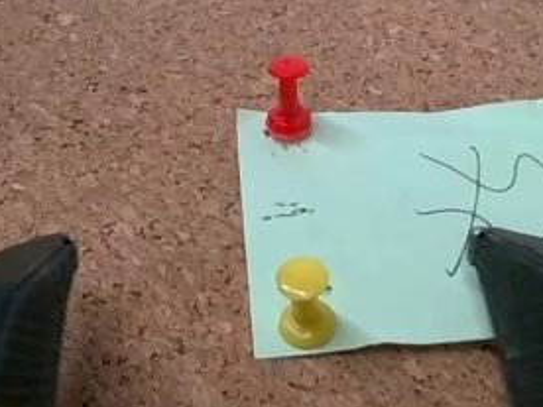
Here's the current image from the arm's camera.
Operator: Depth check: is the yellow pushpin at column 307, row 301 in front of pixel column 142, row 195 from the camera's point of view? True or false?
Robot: true
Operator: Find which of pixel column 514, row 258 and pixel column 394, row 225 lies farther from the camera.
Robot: Pixel column 394, row 225 is the farther one.
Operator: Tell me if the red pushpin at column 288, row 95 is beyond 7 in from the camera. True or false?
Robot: false
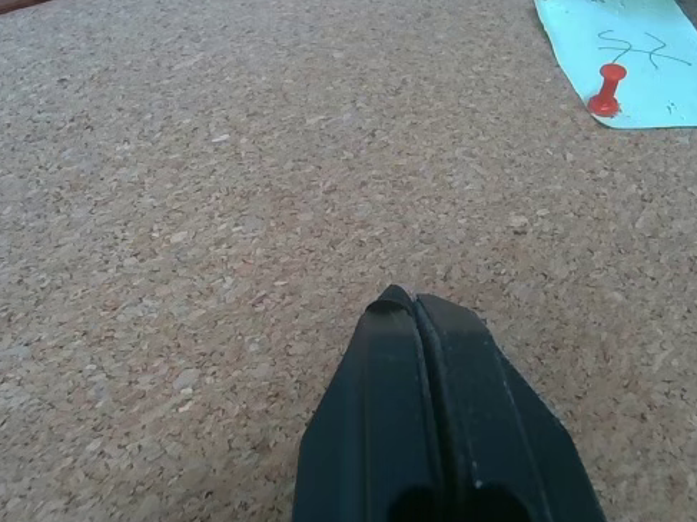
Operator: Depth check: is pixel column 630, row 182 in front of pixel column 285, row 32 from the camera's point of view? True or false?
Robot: true
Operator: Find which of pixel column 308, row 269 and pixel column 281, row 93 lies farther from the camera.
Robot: Pixel column 281, row 93 is the farther one.
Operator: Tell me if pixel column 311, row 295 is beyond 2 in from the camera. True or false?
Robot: true
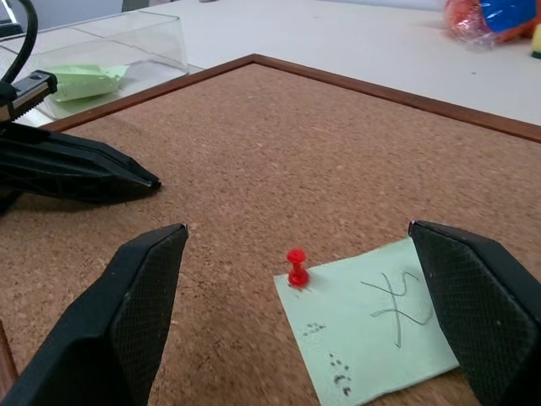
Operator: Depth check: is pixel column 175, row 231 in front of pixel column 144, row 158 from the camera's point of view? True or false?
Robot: true
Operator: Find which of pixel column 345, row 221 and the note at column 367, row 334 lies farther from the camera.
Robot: Pixel column 345, row 221 is the farther one.
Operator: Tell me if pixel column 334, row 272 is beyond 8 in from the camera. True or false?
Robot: false
